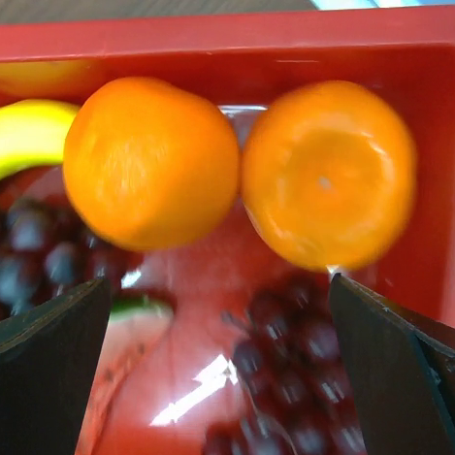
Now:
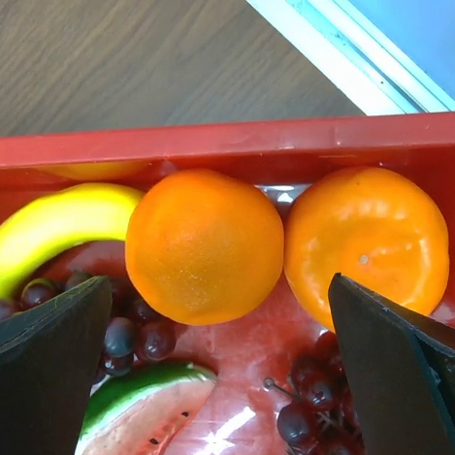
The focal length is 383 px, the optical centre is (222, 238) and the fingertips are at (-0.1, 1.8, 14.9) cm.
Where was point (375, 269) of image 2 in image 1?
[337, 194]
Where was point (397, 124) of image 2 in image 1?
[361, 20]
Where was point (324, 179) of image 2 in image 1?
[283, 92]
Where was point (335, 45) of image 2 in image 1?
out of view
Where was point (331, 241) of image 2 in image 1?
[290, 163]
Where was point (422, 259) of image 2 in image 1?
[387, 184]
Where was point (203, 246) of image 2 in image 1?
[147, 166]
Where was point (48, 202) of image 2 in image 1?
out of view
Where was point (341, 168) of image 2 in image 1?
[300, 77]
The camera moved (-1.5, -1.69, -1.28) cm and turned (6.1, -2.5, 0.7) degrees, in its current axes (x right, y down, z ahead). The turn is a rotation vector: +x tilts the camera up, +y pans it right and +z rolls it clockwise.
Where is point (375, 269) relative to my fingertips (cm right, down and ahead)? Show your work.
In image 1: (337, 194)
Lens distortion: small
With the camera's turn undone = (337, 194) rotated by (-6.1, 2.5, -0.7) degrees = (354, 233)
Shift in y = 233 - 269 = -36 px
Pixels from centre = 233 - 238 = -5 px
Depth = (focal length * move down - pixels from centre * move ahead) / shift = (383 * (-1.69) - (-5) * (-1.28)) / (-36) = (-647.27 - 6.4) / (-36) = -653.67 / (-36) = 18.2 cm
Right of the camera = (x - centre x) * depth / focal length = (375 - 222) * 18.2 / 383 = 7.3 cm
Down from the camera = (y - centre y) * depth / focal length = (269 - 238) * 18.2 / 383 = 1.5 cm
From the fingertips = (right, down, depth) - fingertips = (7.3, 1.5, 18.2) - (-0.1, 1.8, 14.9) = (7.4, -0.3, 3.3) cm
Is that point where the fingertips would close? no
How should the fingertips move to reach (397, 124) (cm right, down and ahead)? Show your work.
In image 1: (361, 20)
Lens distortion: small
With the camera's turn undone = (361, 20) rotated by (-6.1, 2.5, -0.7) degrees = (370, 66)
Shift in y = 66 - 124 = -58 px
Pixels from centre = 66 - 238 = -172 px
Depth = (focal length * move down - pixels from centre * move ahead) / shift = (383 * (-1.69) - (-172) * (-1.28)) / (-58) = (-647.27 - 220.16) / (-58) = -867.43 / (-58) = 15.0 cm
Right of the camera = (x - centre x) * depth / focal length = (397 - 222) * 15.0 / 383 = 6.9 cm
Down from the camera = (y - centre y) * depth / focal length = (124 - 238) * 15.0 / 383 = -4.5 cm
From the fingertips = (right, down, depth) - fingertips = (6.9, -4.5, 15.0) - (-0.1, 1.8, 14.9) = (7.0, -6.3, 0.1) cm
Is that point where the fingertips would close? no
